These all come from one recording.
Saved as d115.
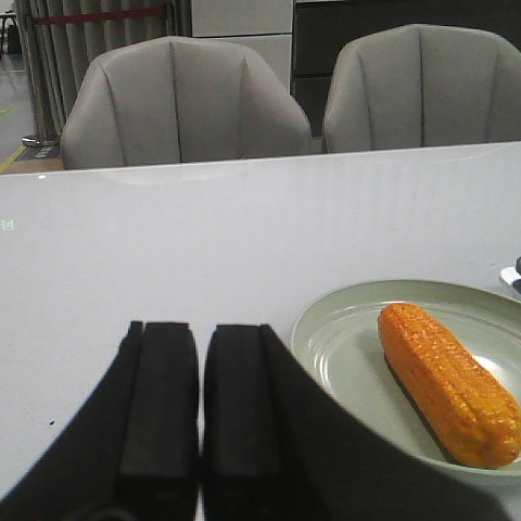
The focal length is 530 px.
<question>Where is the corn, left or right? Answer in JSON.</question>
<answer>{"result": "right"}</answer>
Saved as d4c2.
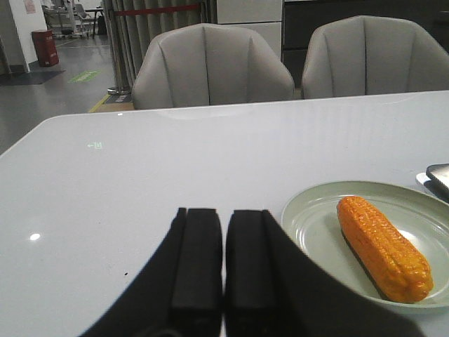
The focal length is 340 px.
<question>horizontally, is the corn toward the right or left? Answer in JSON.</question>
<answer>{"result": "right"}</answer>
